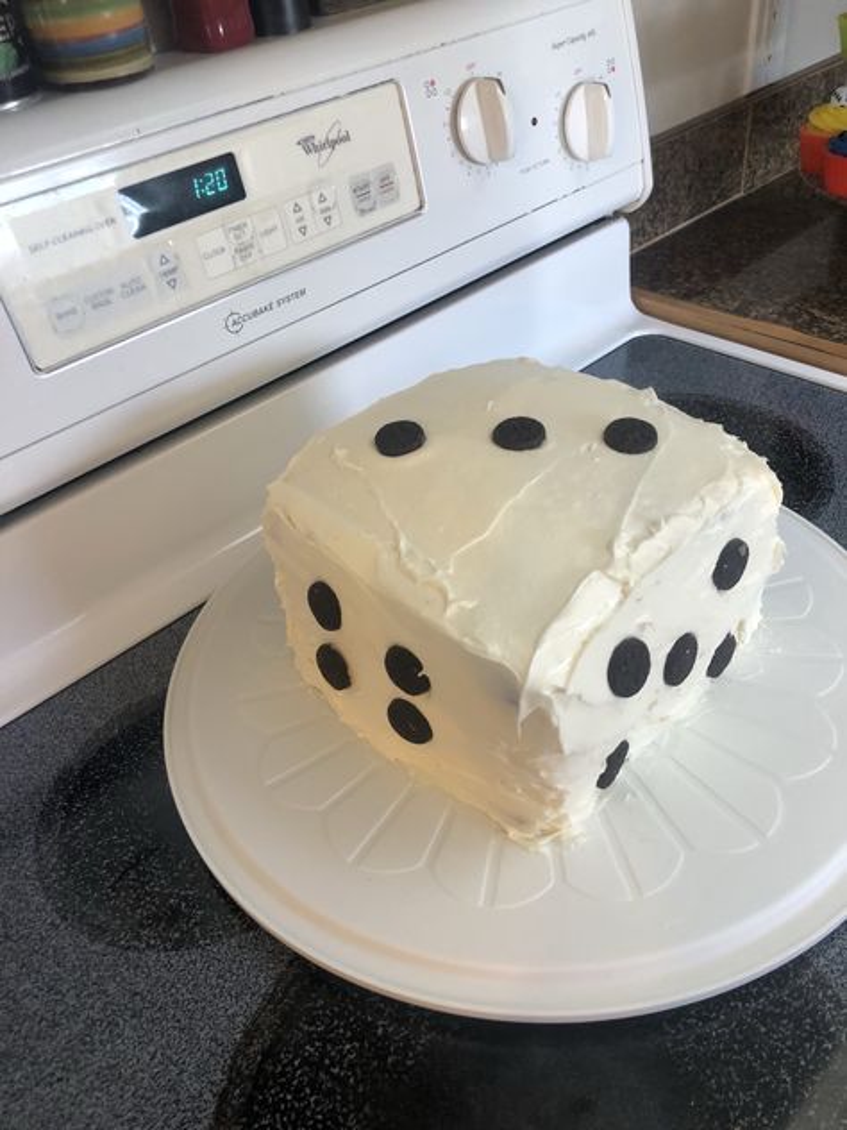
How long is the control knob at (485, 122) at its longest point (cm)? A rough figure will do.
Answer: roughly 5 centimetres
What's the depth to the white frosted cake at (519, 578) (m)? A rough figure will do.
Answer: roughly 0.75 metres
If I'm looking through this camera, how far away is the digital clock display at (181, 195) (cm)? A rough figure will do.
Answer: roughly 84 centimetres
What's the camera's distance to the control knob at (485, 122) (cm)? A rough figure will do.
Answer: roughly 96 centimetres
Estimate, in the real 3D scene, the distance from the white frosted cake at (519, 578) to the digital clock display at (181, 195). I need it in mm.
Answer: roughly 288 millimetres
